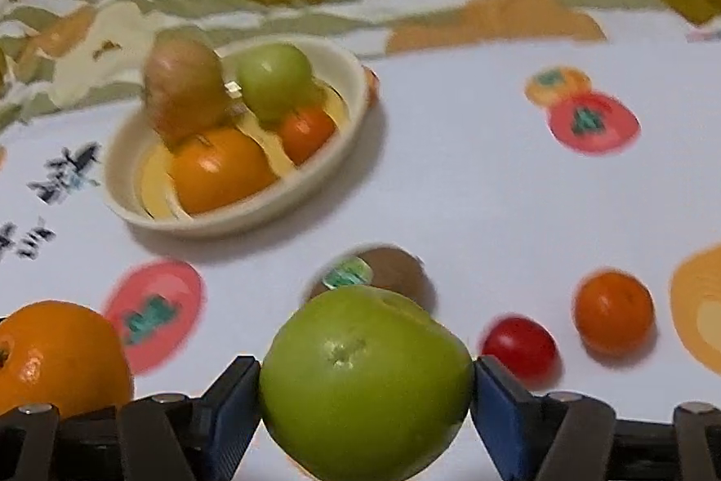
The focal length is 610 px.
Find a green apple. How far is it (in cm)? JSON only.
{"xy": [276, 77], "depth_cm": 41.3}
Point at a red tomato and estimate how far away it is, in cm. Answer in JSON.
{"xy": [589, 122], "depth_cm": 37.6}
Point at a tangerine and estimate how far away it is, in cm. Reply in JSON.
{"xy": [58, 354], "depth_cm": 15.7}
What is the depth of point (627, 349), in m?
0.256
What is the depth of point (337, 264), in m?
0.300
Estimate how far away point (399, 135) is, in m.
0.409
